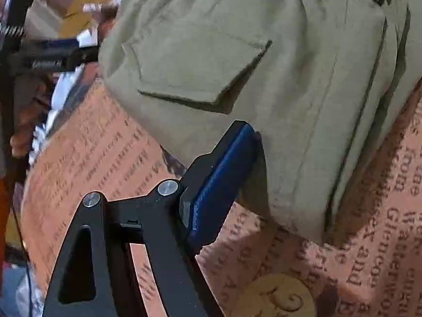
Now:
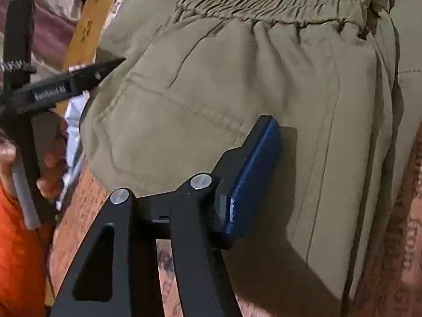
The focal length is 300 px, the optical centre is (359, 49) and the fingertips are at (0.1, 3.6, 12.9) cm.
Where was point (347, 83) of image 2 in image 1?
[358, 33]
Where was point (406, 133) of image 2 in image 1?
[406, 84]
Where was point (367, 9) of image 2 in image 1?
out of view
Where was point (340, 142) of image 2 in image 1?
[344, 73]
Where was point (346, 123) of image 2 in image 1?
[351, 60]
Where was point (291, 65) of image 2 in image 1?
[311, 13]
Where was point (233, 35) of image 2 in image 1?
out of view
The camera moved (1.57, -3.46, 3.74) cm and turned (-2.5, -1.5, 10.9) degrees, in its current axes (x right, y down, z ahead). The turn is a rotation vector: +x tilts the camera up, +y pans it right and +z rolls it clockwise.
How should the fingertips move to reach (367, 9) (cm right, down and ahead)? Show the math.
In image 1: out of view, so can't triangulate
Estimated depth ≈ 15.8 cm
Right of the camera = (x − centre x) × depth ÷ focal length = (367 − 359) × 15.8 ÷ 300 = 0.4 cm
Down from the camera = (y − centre y) × depth ÷ focal length = (9 − 49) × 15.8 ÷ 300 = -2.1 cm
From the fingertips = (right, down, depth) − fingertips = (0.4, -2.1, 15.8) − (0.1, 3.6, 12.9) = (0.3, -5.7, 2.9) cm
Between the fingers? no
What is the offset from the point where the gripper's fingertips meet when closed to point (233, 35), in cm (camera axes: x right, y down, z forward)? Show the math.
In image 1: out of view, so can't triangulate
Estimated depth ≈ 15.8 cm
Right of the camera ≈ -7.1 cm
Down from the camera ≈ -0.8 cm
From the fingertips = (right, down, depth) − fingertips = (-7.1, -0.8, 15.8) − (0.1, 3.6, 12.9) = (-7.2, -4.4, 2.9) cm
Between the fingers? no
